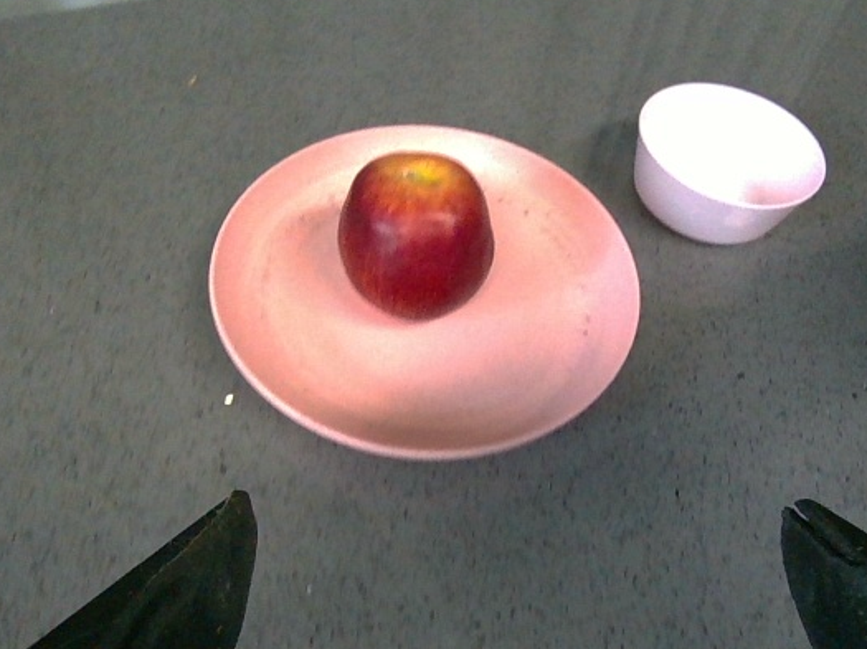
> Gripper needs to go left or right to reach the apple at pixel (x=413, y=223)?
Left.
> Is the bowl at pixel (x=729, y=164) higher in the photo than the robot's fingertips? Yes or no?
Yes.
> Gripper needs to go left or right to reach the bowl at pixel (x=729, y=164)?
Right.
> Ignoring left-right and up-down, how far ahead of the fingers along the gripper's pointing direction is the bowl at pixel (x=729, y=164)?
Approx. 0.393 metres.
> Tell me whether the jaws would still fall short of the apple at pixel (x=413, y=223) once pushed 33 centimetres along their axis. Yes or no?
No.
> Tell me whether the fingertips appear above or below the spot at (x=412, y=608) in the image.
Above.
